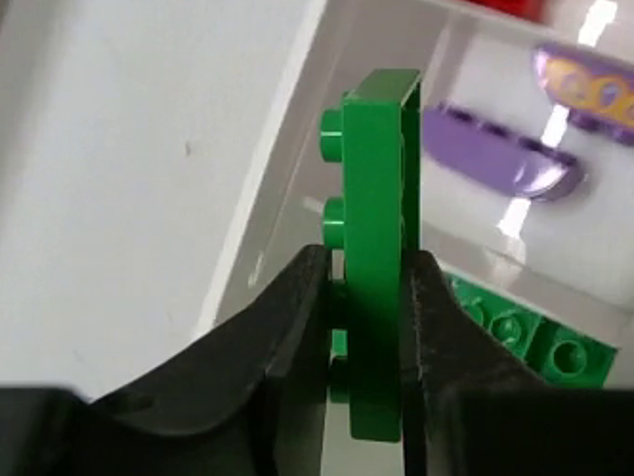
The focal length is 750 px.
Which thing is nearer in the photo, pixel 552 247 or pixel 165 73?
pixel 552 247

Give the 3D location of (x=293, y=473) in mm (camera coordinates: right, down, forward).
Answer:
(-3, 27, 91)

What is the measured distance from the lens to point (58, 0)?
1.461 ft

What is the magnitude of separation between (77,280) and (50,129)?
9.0 centimetres

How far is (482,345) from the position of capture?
3.69 inches

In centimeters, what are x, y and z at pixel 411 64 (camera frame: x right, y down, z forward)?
(4.0, -7.4, 31.3)

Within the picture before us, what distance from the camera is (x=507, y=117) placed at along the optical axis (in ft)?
1.014

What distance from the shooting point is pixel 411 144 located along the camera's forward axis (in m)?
0.135

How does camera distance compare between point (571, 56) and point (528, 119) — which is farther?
point (528, 119)

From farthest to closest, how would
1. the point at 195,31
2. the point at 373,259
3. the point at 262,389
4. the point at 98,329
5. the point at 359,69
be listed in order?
1. the point at 98,329
2. the point at 195,31
3. the point at 359,69
4. the point at 373,259
5. the point at 262,389

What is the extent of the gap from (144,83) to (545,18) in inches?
8.69

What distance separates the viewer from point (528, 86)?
11.98 inches

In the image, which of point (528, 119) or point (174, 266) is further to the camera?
point (174, 266)

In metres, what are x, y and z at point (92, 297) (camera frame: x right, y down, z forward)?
(-0.124, 0.032, 0.436)

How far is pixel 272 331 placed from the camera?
0.101 m

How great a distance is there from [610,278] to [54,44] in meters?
0.338

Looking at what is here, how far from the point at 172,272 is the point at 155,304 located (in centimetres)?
2.1

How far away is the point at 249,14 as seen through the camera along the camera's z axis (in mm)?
379

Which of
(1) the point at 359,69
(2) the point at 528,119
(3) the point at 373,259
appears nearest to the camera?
(3) the point at 373,259

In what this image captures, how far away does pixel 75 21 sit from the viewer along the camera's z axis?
0.439 m

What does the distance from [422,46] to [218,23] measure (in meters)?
0.125

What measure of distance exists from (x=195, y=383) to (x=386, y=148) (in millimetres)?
52

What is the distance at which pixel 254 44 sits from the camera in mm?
378
